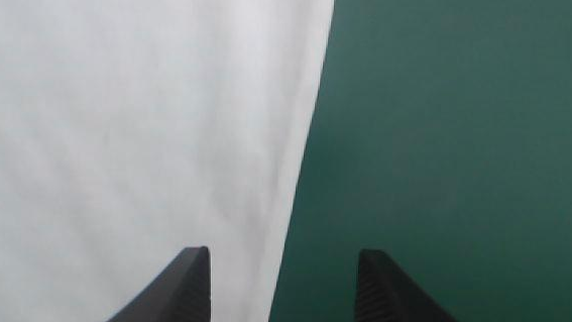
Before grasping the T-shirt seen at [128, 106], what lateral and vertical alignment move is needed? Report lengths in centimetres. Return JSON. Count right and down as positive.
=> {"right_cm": -7, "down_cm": -1}
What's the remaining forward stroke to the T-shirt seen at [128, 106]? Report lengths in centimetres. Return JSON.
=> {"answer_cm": 12}
